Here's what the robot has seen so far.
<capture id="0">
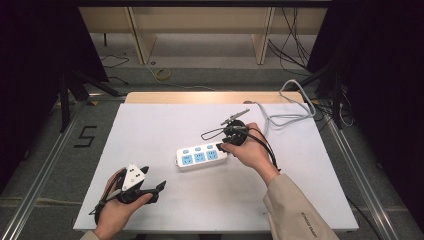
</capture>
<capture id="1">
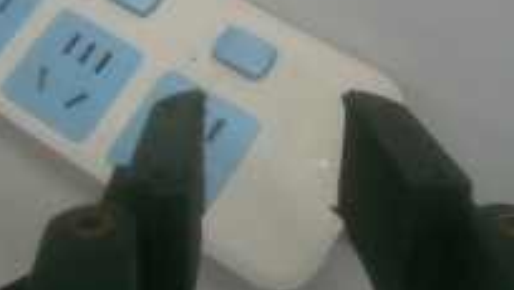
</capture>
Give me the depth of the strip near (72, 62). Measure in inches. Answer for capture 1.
6.5 inches
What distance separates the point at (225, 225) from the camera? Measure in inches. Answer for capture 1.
6.0 inches
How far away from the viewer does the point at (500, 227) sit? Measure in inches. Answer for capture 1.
2.9 inches
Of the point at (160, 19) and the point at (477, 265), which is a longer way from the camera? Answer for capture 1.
The point at (160, 19)
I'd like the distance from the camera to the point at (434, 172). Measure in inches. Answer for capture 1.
3.0 inches
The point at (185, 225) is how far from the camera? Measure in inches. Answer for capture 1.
3.0 inches
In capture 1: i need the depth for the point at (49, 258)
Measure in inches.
2.5 inches
